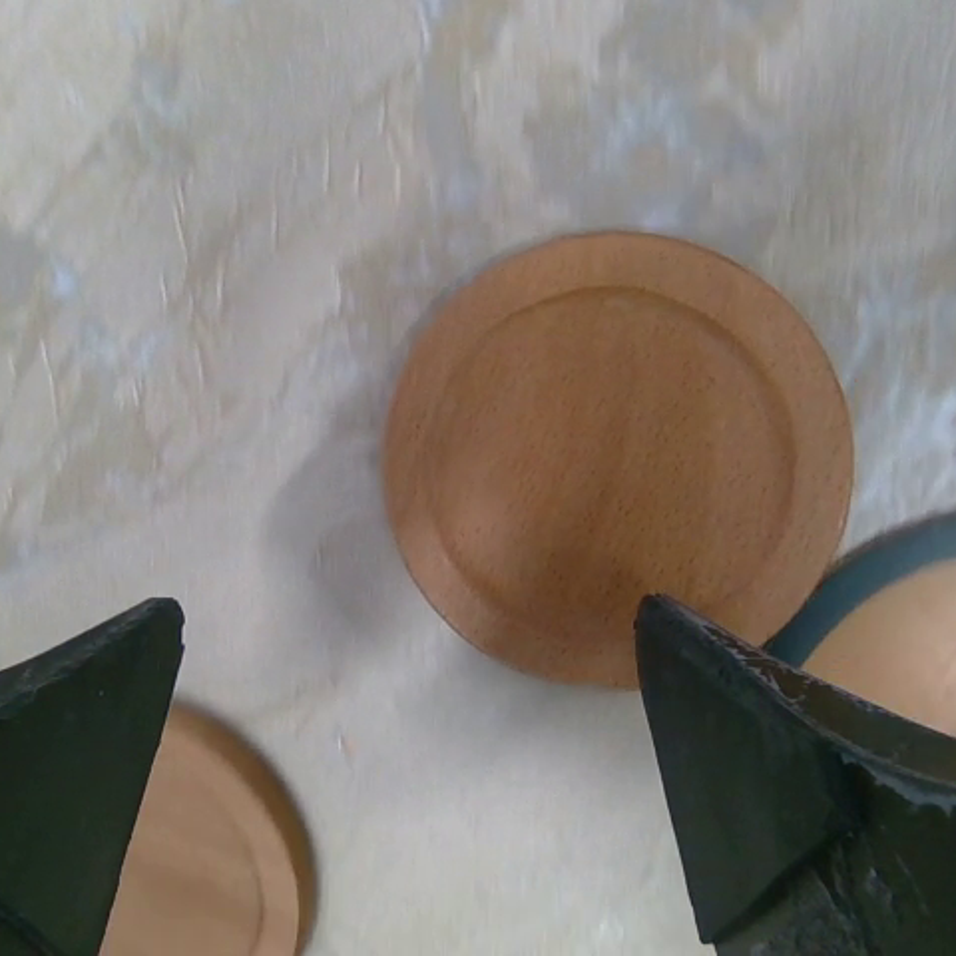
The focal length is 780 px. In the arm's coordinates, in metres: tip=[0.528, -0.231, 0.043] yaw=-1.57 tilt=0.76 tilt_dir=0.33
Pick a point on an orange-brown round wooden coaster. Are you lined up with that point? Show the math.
Orange-brown round wooden coaster: at (620, 427)
Spot straight below the gripper: (435, 591)
Gap right in the picture ≈ 0.038 m
Gap up in the picture ≈ 0.036 m
Picture right, in the arm's axes = (cos(yaw), sin(yaw)) = (cos(-1.57), sin(-1.57)) = (0.001, -1.000)
Picture up, in the arm's axes = (-sin(yaw), cos(yaw)) = (1.000, 0.001)
Move = gap right × picture right + gap up × picture up = 0.038 × (0.001, -1.000) + 0.036 × (1.000, 0.001) = (0.036, -0.038) m
New position = tip + move = (0.528, -0.231) + (0.036, -0.038) = (0.564, -0.269) m
Distance to move = √(0.036² + (-0.038)²) = 0.052 m
Lined up (within 0.02 m)? 0.052 ≥ 0.02, so no
